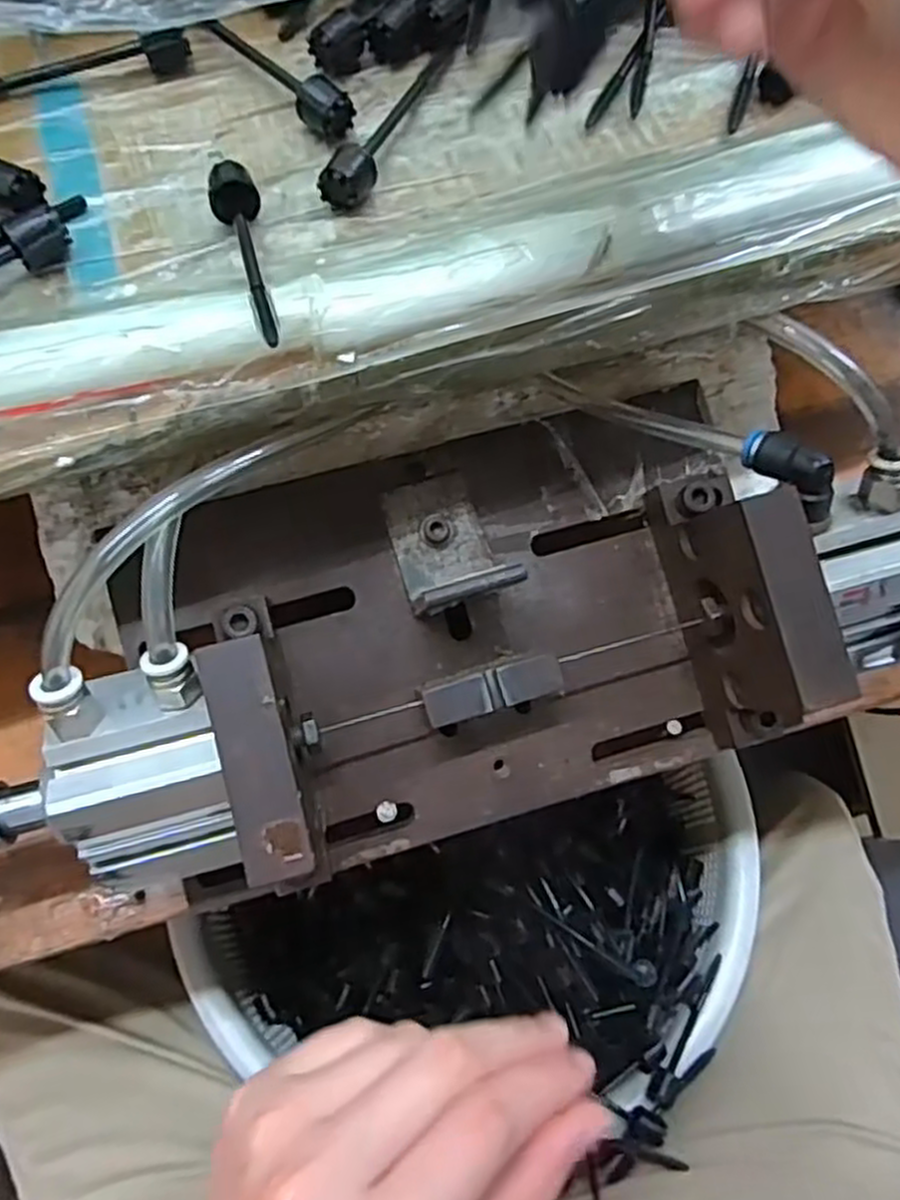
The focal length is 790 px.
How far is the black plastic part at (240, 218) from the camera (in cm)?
23.1
